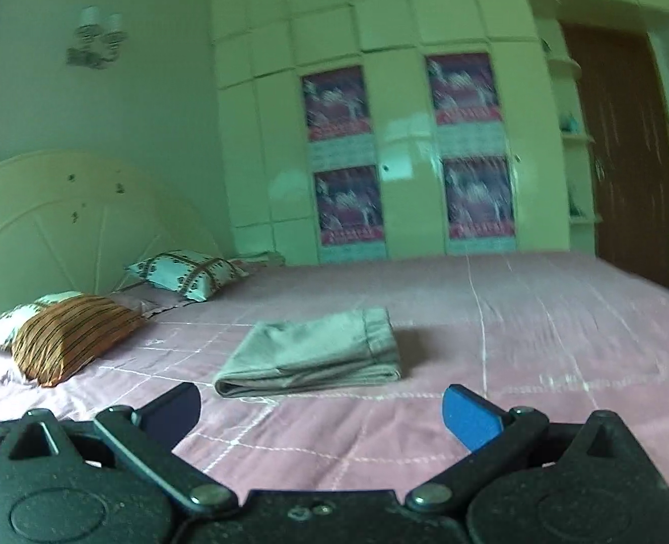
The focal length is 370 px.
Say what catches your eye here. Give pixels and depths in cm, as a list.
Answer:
- pants (314, 353): 57.5 cm
- bed (533, 340): 57.1 cm
- orange striped pillow (75, 338): 70.9 cm
- white patterned pillow (188, 272): 124.1 cm
- headboard (45, 228): 104.2 cm
- wardrobe (397, 132): 196.6 cm

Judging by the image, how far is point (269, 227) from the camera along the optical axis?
228.2 centimetres

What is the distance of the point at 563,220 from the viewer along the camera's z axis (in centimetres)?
181.5

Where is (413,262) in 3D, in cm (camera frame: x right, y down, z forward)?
(30.4, -3.9, 143.4)

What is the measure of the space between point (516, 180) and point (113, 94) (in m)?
2.081

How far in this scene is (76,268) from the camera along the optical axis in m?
1.174

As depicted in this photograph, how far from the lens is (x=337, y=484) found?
313mm

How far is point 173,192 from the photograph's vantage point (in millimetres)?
1751

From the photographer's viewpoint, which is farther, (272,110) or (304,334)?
(272,110)

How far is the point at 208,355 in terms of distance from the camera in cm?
72.1

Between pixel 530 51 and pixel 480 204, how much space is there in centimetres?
98.0

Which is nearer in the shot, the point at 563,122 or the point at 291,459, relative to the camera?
the point at 291,459

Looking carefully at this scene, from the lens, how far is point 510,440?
73 millimetres

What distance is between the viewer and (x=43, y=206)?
103.2 centimetres

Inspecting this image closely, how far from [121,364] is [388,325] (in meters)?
0.572

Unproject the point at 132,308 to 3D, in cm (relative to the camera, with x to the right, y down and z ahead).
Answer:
(-61.9, 10.4, 103.3)

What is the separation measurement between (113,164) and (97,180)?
12.0 centimetres

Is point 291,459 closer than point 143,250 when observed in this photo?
Yes
